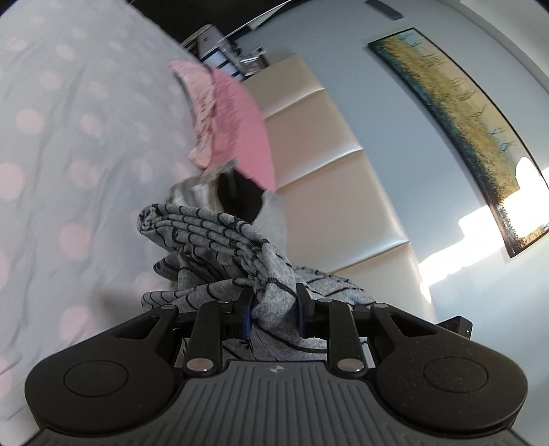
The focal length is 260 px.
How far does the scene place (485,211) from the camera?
86.9 cm

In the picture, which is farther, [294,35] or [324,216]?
[294,35]

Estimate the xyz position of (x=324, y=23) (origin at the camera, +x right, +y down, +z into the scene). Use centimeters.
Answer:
(38.1, -164.0, 155.1)

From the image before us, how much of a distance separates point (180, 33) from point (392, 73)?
5.840 feet

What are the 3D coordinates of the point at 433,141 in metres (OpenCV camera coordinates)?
(0.768, -0.422, 1.044)

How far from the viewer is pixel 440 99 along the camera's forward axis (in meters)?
1.030

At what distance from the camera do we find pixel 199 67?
98.6cm

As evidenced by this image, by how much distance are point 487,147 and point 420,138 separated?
367mm

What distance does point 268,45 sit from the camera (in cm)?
174.5

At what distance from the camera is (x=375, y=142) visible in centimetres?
118.1

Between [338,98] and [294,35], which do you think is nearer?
[338,98]

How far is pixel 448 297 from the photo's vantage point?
2.890 feet

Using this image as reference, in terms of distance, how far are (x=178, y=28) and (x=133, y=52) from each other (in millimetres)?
1443

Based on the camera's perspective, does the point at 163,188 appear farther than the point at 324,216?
No

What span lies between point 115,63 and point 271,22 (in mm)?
1948

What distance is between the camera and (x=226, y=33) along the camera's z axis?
1868 millimetres

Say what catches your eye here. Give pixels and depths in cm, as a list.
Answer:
- cream padded headboard (329, 172): 115.6 cm
- bed sheet (69, 137): 37.9 cm

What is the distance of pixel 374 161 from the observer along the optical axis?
116.4 centimetres
